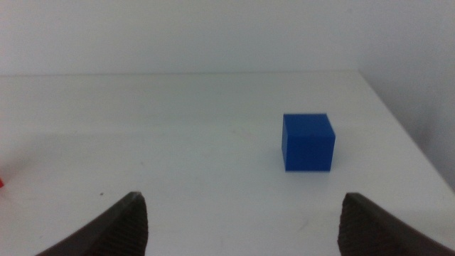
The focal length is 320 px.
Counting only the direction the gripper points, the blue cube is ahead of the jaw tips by 0.225 m.
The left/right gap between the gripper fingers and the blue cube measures 0.081 m right.
